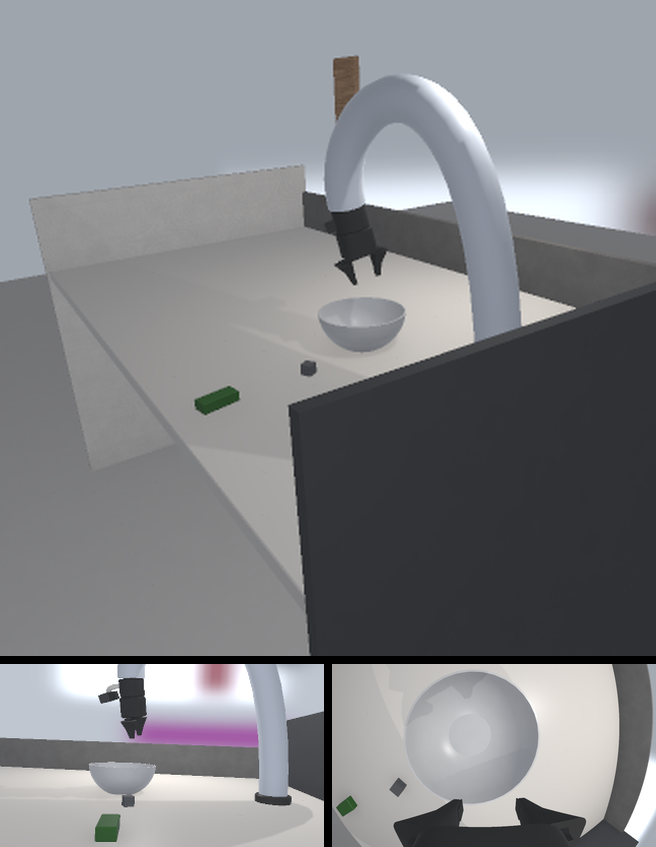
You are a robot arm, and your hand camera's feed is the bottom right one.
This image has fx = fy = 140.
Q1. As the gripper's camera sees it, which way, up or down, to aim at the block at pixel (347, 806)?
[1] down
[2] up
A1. 1

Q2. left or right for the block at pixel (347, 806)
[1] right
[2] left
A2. 2

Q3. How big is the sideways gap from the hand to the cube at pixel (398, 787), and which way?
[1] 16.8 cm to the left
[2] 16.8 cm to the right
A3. 1

